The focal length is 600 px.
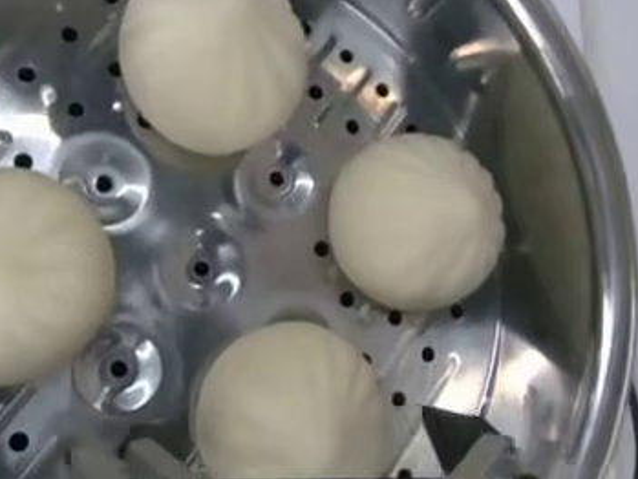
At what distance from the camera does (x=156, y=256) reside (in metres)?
0.240

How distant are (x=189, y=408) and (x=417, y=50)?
0.186 m

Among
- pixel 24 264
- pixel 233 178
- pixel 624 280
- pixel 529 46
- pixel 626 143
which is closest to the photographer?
pixel 24 264

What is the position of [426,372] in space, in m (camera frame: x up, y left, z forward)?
(-0.059, -0.047, 0.267)

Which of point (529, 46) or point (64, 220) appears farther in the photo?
point (529, 46)

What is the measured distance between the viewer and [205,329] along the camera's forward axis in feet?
0.788

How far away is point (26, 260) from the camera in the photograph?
0.596ft

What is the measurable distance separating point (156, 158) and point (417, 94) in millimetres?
122

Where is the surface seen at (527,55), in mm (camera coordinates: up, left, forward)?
(67, -76, 232)

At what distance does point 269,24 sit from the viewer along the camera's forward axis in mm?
231

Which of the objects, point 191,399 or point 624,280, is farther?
point 191,399

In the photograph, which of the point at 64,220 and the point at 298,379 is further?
the point at 298,379

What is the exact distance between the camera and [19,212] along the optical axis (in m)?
0.186

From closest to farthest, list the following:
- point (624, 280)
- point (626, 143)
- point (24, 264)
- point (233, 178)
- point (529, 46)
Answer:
point (24, 264) < point (624, 280) < point (529, 46) < point (233, 178) < point (626, 143)

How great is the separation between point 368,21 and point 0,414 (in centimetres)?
22.8

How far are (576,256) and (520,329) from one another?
0.164ft

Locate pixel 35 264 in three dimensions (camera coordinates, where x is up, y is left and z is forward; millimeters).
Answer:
(-8, 89, 183)

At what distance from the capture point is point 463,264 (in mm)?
233

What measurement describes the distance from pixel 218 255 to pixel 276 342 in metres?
0.043

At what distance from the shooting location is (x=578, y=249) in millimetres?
221

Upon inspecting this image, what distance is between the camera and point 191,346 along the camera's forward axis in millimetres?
237

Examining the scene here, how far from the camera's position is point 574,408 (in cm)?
21.1

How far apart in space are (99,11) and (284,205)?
111mm
